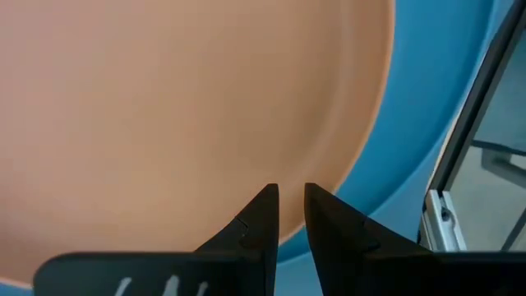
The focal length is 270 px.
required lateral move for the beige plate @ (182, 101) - left
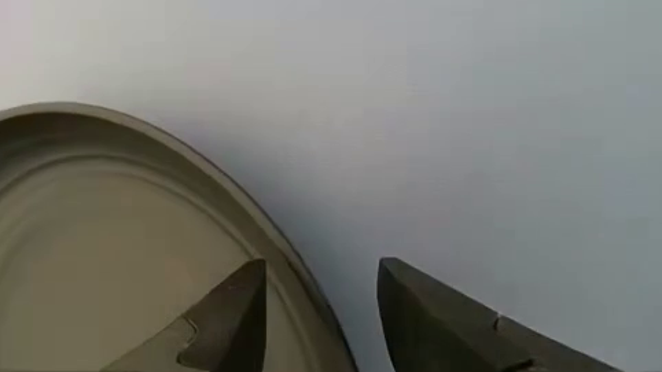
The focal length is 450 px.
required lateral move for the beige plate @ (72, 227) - left
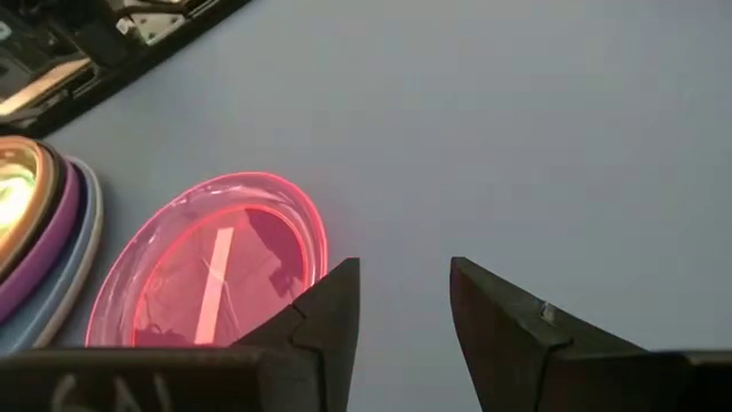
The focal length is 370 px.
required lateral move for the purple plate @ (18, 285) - left
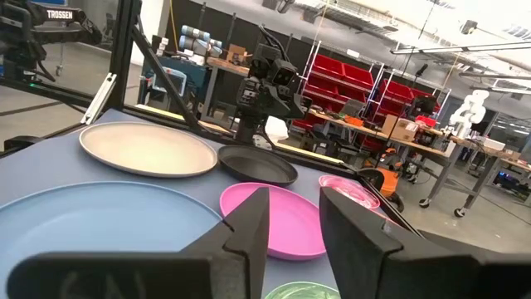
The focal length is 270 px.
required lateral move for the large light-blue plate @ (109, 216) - left
